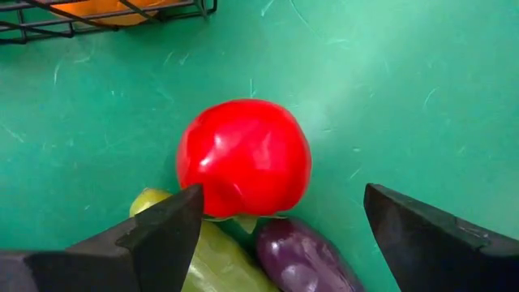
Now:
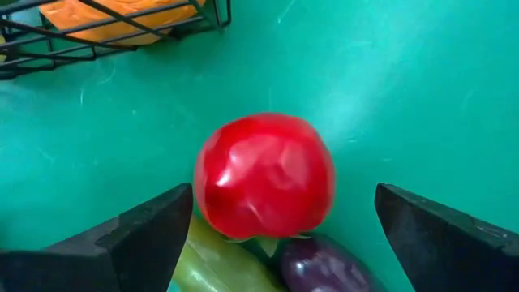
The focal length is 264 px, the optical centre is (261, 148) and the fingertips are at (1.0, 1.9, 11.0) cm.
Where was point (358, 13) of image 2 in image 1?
[336, 12]
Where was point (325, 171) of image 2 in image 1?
[303, 155]
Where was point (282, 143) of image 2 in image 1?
[265, 127]
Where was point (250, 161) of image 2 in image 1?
[233, 145]
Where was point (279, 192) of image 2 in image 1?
[260, 175]
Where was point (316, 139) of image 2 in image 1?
[296, 127]
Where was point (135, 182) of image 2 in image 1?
[113, 164]
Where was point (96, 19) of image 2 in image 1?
out of view
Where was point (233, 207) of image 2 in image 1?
[216, 186]
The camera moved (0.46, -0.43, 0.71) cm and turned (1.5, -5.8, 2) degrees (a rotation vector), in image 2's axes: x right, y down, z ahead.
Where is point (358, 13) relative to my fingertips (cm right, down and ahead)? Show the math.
Same point in image 1: (336, 12)
Lens distortion: small
Without the rotation = (336, 12) rotated by (-1.5, 5.8, -2) degrees = (360, 13)
Disparity in x = 360 - 358 = 2 px, too small to triangulate
Depth ≈ 16.3 cm
Right of the camera ≈ 6.0 cm
Down from the camera ≈ -8.5 cm
From the fingertips = (right, down, depth) - fingertips = (6.0, -8.5, 16.3) - (1.0, 1.9, 11.0) = (5.0, -10.4, 5.3) cm
Between the fingers? no
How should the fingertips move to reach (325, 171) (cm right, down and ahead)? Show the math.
Same point in image 1: (303, 155)
Lens distortion: small
Without the rotation = (303, 155) rotated by (-1.5, 5.8, -2) degrees = (331, 160)
Disparity in y = 160 - 171 = -11 px
Pixels from centre = 160 - 148 = 12 px
Depth = (focal length * move down - pixels from centre * move ahead) / disparity = (264 * (-0.43) - 12 * 0.71) / (-11) = (-113.52 - 8.52) / (-11) = -122.04 / (-11) = 11.1 cm
Right of the camera = (x - centre x) * depth / focal length = (325 - 261) * 11.1 / 264 = 2.7 cm
Down from the camera = (y - centre y) * depth / focal length = (171 - 148) * 11.1 / 264 = 1.0 cm
From the fingertips = (right, down, depth) - fingertips = (2.7, 1.0, 11.1) - (1.0, 1.9, 11.0) = (1.7, -0.9, 0.1) cm
Between the fingers? maybe
